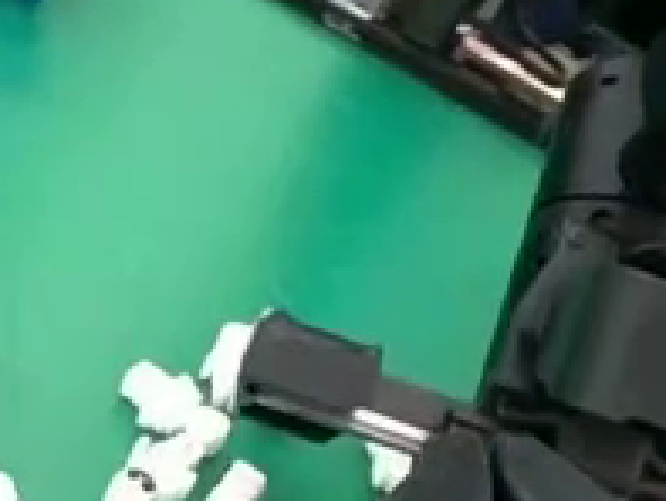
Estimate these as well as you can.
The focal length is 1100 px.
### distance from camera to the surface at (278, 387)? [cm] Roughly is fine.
It's about 28 cm away.

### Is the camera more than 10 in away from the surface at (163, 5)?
yes

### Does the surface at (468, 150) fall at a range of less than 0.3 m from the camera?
no

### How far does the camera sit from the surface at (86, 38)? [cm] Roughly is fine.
55 cm from the camera.

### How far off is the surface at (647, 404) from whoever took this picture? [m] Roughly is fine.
Estimated at 0.25 m.

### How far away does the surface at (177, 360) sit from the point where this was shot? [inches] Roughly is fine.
The surface at (177, 360) sits about 14 in away.

